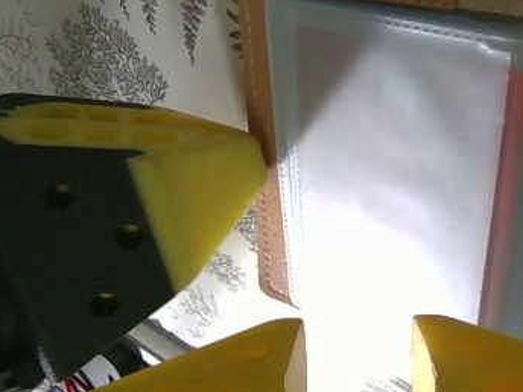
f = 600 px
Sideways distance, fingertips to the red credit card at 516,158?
Relative to the jaws, the side-to-side position of the red credit card at 516,158 is 3.0cm right.
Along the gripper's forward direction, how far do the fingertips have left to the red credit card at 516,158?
The forward offset of the red credit card at 516,158 from the gripper's fingertips along the tool axis is 2.8cm.
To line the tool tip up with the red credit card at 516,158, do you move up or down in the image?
In image space, the end effector points at the red credit card at 516,158 after moving up.
